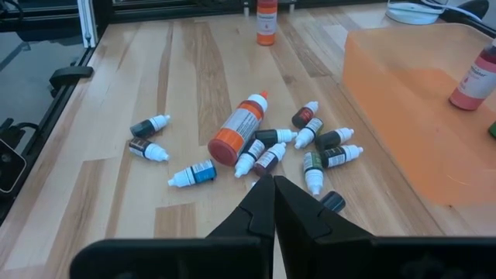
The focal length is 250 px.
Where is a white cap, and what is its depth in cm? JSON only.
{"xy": [314, 175], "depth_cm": 24.6}
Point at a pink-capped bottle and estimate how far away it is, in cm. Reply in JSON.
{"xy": [476, 87], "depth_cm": 31.2}
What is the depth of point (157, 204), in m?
0.25
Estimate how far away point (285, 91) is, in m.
0.37
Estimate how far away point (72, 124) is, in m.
0.33
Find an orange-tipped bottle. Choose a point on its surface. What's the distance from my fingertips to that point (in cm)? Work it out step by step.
Where the fingertips would meet: at (272, 183), depth ~ 10.9 cm
Orange-tipped bottle: at (228, 142), depth ~ 25.9 cm
Forward = object depth - fingertip depth = 25.9 - 10.9 = 15.0 cm
Right of the fingertips ~ -3.1 cm
Down from the fingertips ~ -1.6 cm
Straight-line distance = sqrt(forward**2 + right**2 + down**2) = sqrt(15.0**2 + (-3.1)**2 + (-1.6)**2) = 15.4 cm
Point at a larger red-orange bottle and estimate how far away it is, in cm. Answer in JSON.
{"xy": [262, 27], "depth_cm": 45.2}
